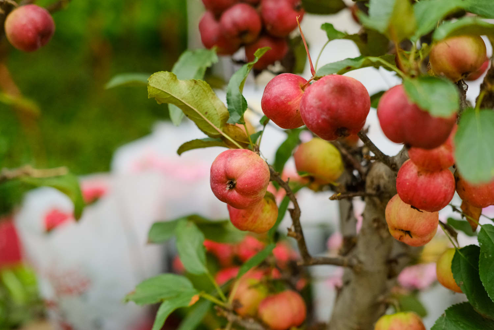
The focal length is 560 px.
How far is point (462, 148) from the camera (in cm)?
31.4
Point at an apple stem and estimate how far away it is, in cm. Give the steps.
Pixel: (306, 49)
Endpoints: (297, 16), (314, 76)
Apparent span = √((314 - 297)² + (76 - 16)²) = 62 px
Physical span ≈ 4.2 cm
Distance = focal length · physical span / apparent span = 560 · 4.2 / 62 = 37.9 cm
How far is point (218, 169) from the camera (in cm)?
38.9
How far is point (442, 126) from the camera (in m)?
0.311
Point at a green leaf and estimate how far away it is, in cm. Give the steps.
Pixel: (190, 100)
Endpoints: (150, 77), (226, 122)
Apparent span = √((226 - 150)² + (122 - 77)²) = 88 px
Physical span ≈ 6.5 cm
Distance = focal length · physical span / apparent span = 560 · 6.5 / 88 = 41.4 cm
